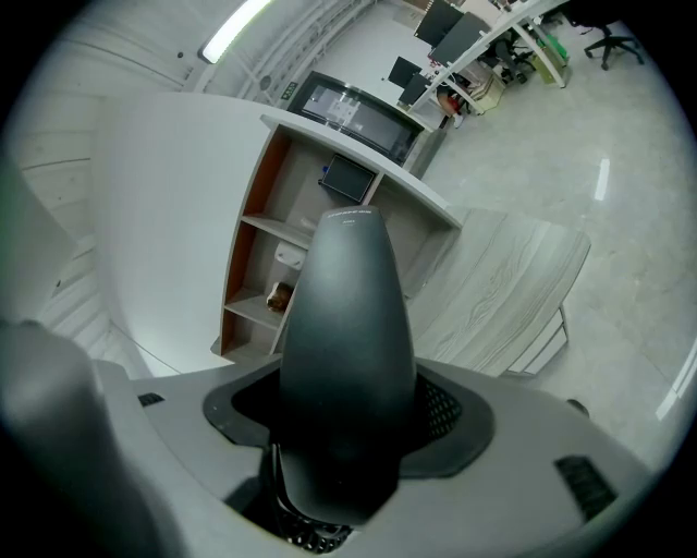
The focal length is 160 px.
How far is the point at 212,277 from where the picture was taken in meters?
0.583

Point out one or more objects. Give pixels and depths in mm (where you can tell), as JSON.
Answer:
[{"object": "table", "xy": [511, 283]}, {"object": "handset", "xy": [349, 316], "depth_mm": 77}]

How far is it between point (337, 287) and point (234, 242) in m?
0.441

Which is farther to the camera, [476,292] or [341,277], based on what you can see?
[476,292]

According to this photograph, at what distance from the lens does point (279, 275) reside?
581 mm

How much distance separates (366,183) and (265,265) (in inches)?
17.19

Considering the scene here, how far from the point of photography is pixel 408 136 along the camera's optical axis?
230.0 centimetres

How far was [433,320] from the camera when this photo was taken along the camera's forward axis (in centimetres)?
38.5

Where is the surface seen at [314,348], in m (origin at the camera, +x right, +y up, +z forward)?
(-0.015, -0.032, 0.073)

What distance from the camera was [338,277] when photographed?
0.295 ft

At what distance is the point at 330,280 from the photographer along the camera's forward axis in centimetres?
9.0

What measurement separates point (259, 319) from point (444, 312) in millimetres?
563

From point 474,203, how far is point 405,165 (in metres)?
1.888

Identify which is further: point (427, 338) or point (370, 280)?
point (427, 338)

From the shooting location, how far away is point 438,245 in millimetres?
481

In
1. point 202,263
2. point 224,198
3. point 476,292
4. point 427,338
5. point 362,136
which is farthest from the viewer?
point 362,136

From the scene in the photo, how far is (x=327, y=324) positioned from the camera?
0.077m

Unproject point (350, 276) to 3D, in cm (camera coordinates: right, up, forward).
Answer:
(0.2, 0.2, 8.9)
